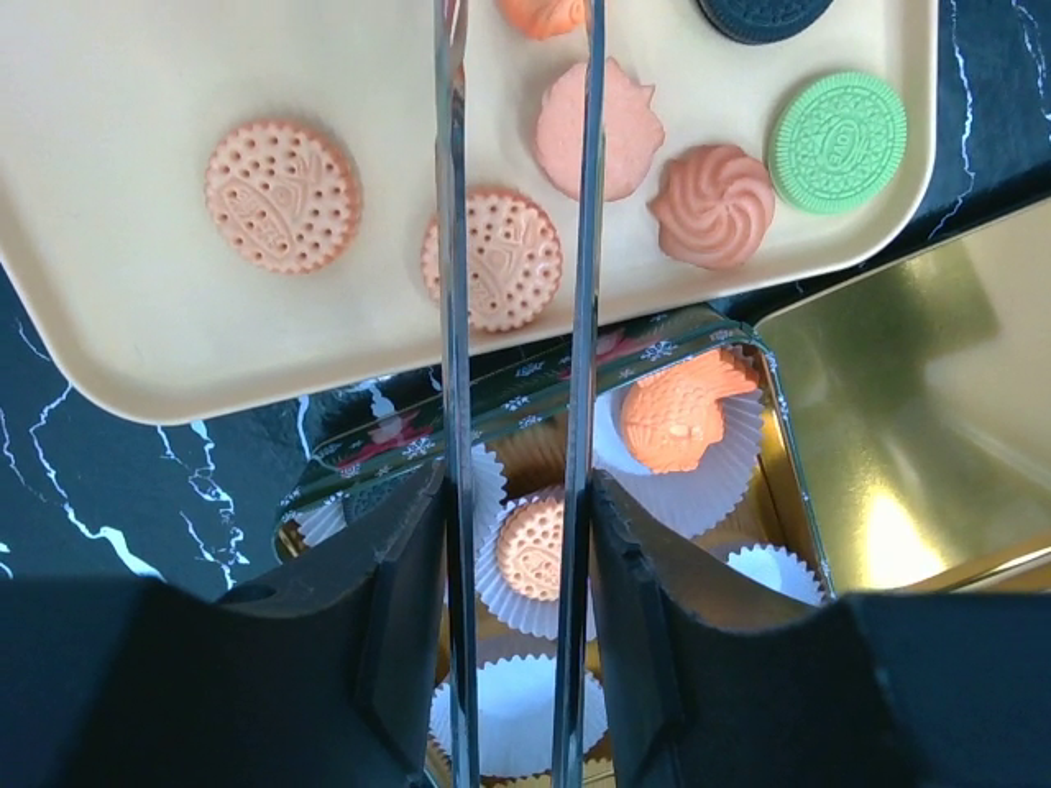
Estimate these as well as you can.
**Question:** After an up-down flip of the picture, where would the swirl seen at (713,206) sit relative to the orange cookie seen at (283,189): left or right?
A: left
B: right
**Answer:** B

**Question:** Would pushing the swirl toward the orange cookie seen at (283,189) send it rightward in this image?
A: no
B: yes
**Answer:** A

